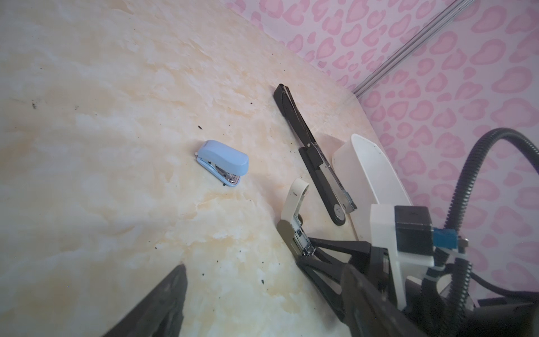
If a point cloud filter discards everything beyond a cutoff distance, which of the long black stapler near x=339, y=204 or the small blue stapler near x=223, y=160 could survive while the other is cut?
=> the small blue stapler
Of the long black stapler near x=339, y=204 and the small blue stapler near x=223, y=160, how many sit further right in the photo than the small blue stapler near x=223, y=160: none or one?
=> one
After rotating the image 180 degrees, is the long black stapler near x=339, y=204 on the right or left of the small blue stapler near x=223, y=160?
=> left
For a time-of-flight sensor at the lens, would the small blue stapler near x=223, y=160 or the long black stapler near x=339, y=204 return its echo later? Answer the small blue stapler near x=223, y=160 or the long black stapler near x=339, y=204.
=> the long black stapler
